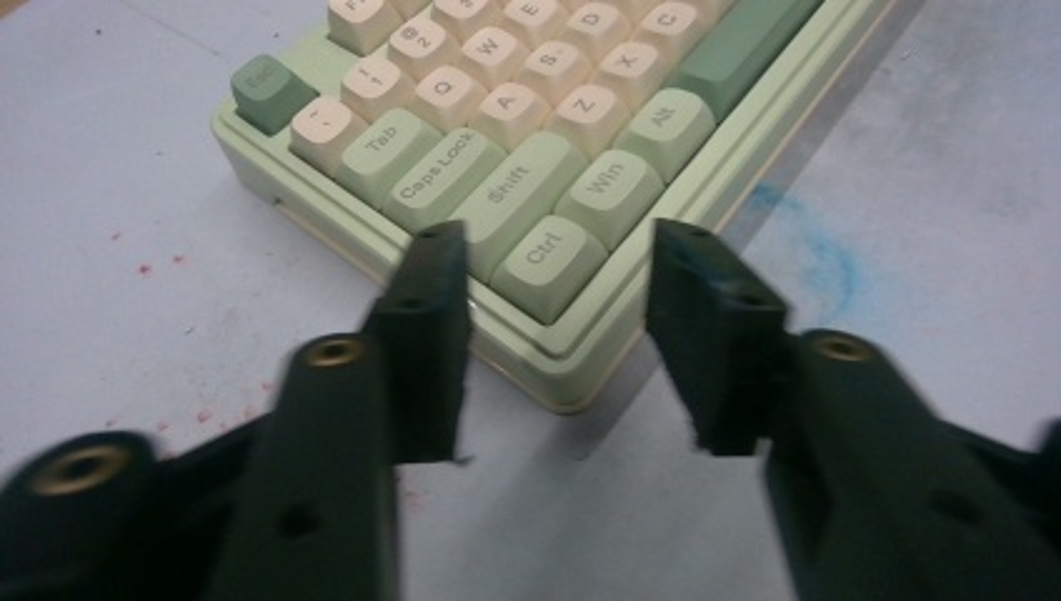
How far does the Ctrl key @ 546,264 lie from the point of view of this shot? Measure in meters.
0.118 m
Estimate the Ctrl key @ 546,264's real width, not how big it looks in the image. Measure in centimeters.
2.2 cm
